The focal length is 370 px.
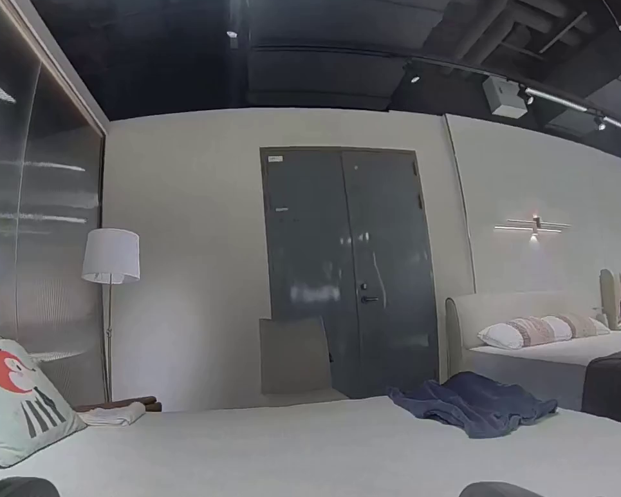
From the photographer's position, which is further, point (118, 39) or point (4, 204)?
point (118, 39)

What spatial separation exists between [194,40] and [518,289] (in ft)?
12.995

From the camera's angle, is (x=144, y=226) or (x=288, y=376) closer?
(x=288, y=376)

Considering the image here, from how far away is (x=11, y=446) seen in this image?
22.13 inches

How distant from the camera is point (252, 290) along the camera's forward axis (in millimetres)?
2834

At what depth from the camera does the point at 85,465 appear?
59.9cm

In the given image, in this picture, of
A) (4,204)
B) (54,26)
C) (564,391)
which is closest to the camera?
(4,204)

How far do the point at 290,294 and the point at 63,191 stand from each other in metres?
1.866

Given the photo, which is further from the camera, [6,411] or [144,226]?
[144,226]

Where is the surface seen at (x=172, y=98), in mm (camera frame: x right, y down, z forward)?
(-1213, -1441, 3104)

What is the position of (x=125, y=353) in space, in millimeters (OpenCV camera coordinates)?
(-1414, 774, 2483)

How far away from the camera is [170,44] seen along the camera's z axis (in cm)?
319.5

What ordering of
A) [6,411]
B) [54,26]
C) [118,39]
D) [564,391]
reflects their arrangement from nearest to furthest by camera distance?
[6,411], [564,391], [54,26], [118,39]

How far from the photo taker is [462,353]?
284.3 cm

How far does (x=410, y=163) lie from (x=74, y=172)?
2840mm

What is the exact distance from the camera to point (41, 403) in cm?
75.3

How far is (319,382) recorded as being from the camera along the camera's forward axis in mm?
1832

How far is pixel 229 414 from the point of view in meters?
1.095

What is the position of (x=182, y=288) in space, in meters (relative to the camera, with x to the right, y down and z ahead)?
(-0.991, 0.297, 2.717)

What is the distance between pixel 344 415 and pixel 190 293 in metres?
1.988

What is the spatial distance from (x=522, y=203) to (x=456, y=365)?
1879 millimetres

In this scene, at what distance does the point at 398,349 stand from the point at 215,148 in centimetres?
232.1

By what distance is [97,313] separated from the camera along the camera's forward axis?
2427 mm
